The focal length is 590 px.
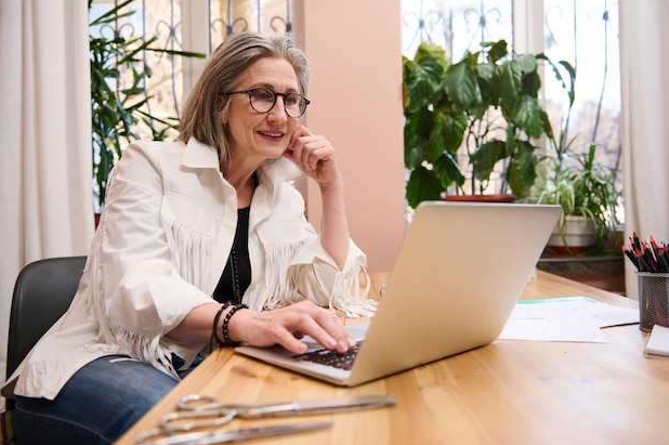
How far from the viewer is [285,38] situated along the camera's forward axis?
57.3 inches

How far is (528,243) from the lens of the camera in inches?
31.8

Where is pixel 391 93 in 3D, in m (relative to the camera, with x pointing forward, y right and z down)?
(2.44, 0.24, -0.54)

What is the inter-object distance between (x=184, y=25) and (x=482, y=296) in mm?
2624

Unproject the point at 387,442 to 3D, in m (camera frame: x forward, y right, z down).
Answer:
(0.49, 0.04, 0.18)

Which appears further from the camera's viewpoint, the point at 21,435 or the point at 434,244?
the point at 21,435

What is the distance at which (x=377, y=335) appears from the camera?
0.62 metres

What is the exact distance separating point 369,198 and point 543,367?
1741 millimetres

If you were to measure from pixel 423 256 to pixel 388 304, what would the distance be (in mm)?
65

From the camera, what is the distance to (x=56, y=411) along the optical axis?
904 mm

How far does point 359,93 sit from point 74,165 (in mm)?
1160

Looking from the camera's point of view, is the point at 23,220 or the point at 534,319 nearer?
the point at 534,319

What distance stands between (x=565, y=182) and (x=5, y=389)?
2.42 meters

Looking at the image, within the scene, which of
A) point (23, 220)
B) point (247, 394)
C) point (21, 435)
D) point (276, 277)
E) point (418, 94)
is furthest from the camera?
point (418, 94)

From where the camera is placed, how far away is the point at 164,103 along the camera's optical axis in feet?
9.82

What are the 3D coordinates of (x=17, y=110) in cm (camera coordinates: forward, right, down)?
(211, -114, -40)

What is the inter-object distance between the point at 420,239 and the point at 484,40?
8.85 ft

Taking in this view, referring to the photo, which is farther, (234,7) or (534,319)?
(234,7)

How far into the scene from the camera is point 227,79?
1.38 m

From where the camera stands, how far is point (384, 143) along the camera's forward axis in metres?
2.45

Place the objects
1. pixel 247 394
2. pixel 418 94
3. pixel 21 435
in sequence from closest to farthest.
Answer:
pixel 247 394, pixel 21 435, pixel 418 94

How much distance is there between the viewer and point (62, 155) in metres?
2.17

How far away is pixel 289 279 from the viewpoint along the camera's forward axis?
54.4 inches
